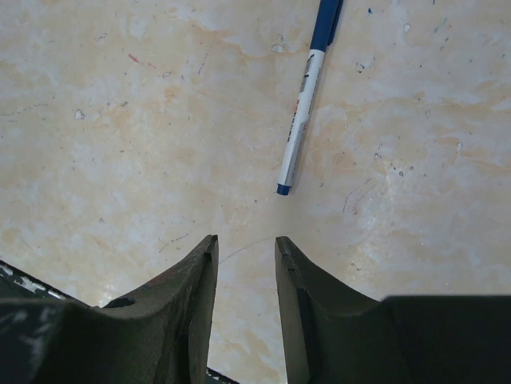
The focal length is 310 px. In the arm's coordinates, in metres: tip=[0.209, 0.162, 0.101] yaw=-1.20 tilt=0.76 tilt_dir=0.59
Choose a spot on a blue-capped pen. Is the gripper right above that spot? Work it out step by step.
Blue-capped pen: at (308, 96)
Spot straight below the gripper: (273, 205)
Error right in the picture ≈ 0.023 m
Error up in the picture ≈ 0.077 m
Picture right, in the arm's axes = (cos(yaw), sin(yaw)) = (cos(-1.20), sin(-1.20)) = (0.362, -0.932)
Picture up, in the arm's axes = (-sin(yaw), cos(yaw)) = (0.932, 0.362)
Move = error right * picture right + error up * picture up = 0.023 * (0.362, -0.932) + 0.077 * (0.932, 0.362) = (0.080, 0.006) m
Target = tip + move = (0.209, 0.162) + (0.080, 0.006) = (0.289, 0.168) m
Length of the move = sqrt(0.080^2 + 0.006^2) = 0.080 m
Lined up (within 0.02 m)? 0.080 >= 0.02, so no
